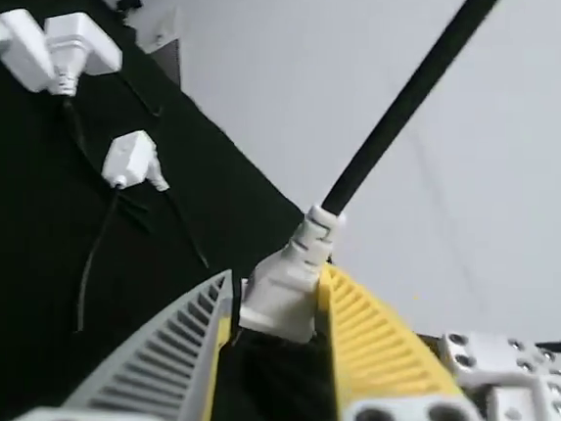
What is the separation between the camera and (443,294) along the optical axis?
78.9 centimetres

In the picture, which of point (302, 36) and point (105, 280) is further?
point (302, 36)

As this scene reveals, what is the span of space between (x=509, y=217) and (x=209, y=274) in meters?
0.56

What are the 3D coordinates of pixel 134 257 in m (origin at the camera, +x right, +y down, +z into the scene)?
(-0.115, 0.037, 0.353)

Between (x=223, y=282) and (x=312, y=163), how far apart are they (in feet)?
2.79

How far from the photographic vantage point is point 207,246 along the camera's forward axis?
45.6cm

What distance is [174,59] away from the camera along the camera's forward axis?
118.7 centimetres

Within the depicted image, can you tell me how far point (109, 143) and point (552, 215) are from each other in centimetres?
68.5

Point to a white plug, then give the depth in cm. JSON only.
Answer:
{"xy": [286, 269], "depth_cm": 12.5}

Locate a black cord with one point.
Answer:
(406, 98)

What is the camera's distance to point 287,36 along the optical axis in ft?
3.44

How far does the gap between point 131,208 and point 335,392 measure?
31.9cm

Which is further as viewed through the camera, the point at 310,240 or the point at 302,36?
the point at 302,36

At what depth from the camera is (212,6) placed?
3.845ft

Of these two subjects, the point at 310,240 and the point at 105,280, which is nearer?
the point at 310,240

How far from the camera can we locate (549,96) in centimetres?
75.1

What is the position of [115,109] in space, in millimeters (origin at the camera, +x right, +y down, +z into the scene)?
(-148, -91, 398)

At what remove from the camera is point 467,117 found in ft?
2.66

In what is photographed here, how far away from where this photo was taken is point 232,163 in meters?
0.59
